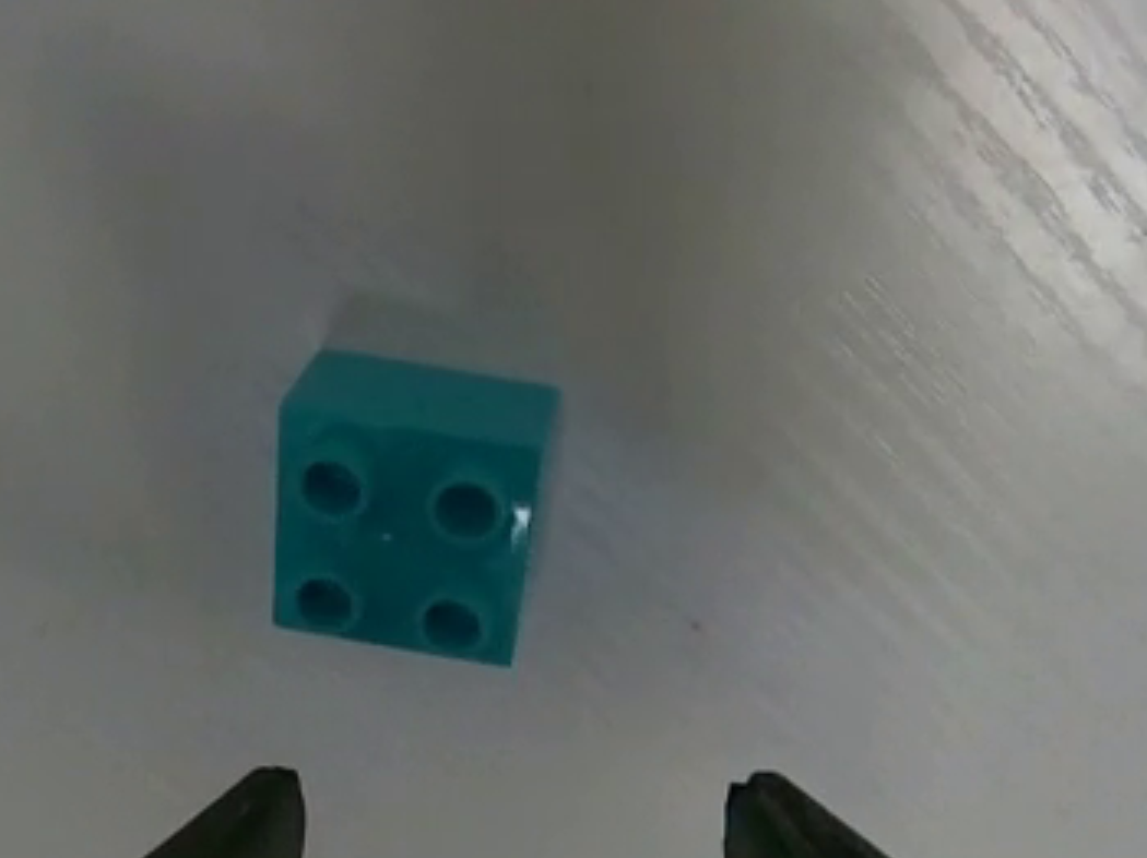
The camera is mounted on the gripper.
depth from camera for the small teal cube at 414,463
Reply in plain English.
Its depth is about 15.0 cm.
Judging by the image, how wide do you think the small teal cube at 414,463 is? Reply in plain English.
Just about 3.0 cm.
